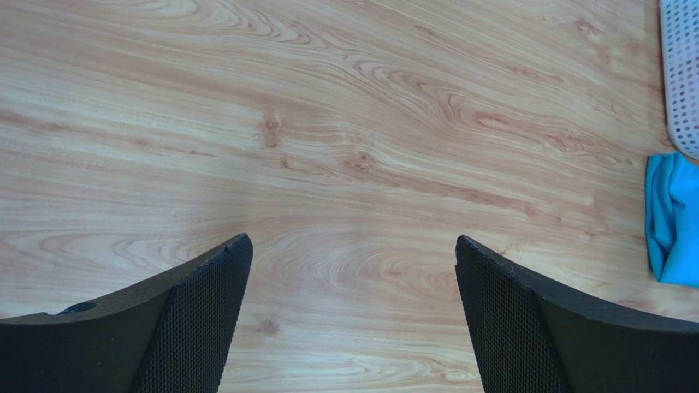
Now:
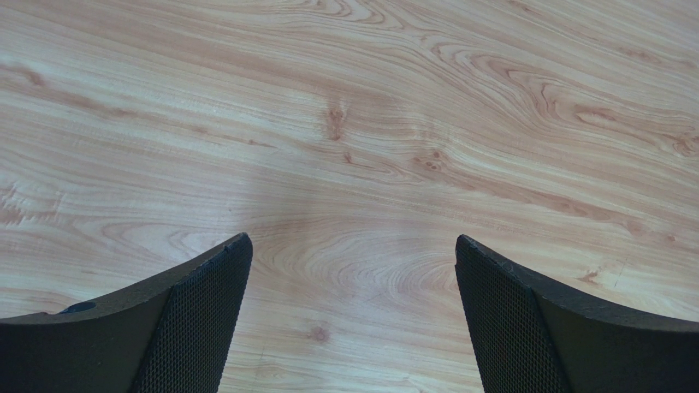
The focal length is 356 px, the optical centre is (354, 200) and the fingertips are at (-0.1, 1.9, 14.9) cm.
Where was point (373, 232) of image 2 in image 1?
[313, 229]
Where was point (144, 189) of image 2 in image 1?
[85, 200]
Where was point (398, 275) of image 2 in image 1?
[338, 266]
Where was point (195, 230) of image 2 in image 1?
[141, 238]
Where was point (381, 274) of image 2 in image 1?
[322, 266]
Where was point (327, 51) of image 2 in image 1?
[260, 68]
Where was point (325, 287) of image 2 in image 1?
[271, 282]
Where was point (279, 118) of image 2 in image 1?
[219, 129]
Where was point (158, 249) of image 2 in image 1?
[102, 258]
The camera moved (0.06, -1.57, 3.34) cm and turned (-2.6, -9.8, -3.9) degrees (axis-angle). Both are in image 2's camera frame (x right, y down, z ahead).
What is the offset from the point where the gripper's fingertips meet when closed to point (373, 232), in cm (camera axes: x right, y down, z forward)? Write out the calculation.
In image 1: (313, 229)
Lens distortion: small
With the camera's turn undone = (313, 229) rotated by (2.6, 9.8, 3.9) degrees = (373, 212)
Disparity in y = 212 - 232 = -20 px
Pixels from centre = 212 - 200 = 12 px
Depth = (focal length × move down - pixels from centre × move ahead) / disparity = (356 × (-1.57) - 12 × 3.34) / (-20) = (-558.92 - 40.08) / (-20) = -599 / (-20) = 29.9 cm
Right of the camera = (x - centre x) × depth / focal length = (373 - 354) × 29.9 / 356 = 1.6 cm
Down from the camera = (y - centre y) × depth / focal length = (232 - 200) × 29.9 / 356 = 2.7 cm
Offset = (right, down, depth) - fingertips = (1.6, 2.7, 29.9) - (-0.1, 1.9, 14.9) = (1.7, 0.8, 15.0) cm
If I closed now, would that point be between the fingertips? no
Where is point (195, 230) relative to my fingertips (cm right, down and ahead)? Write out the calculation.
In image 1: (141, 238)
Lens distortion: small
With the camera's turn undone = (141, 238) rotated by (2.6, 9.8, 3.9) degrees = (216, 208)
Disparity in y = 208 - 230 = -22 px
Pixels from centre = 208 - 200 = 8 px
Depth = (focal length × move down - pixels from centre × move ahead) / disparity = (356 × (-1.57) - 8 × 3.34) / (-22) = (-558.92 - 26.72) / (-22) = -585.64 / (-22) = 26.6 cm
Right of the camera = (x - centre x) × depth / focal length = (195 - 354) × 26.6 / 356 = -11.9 cm
Down from the camera = (y - centre y) × depth / focal length = (230 - 200) × 26.6 / 356 = 2.2 cm
Offset = (right, down, depth) - fingertips = (-11.9, 2.2, 26.6) - (-0.1, 1.9, 14.9) = (-11.8, 0.3, 11.7) cm
If I closed now, would that point be between the fingertips? no
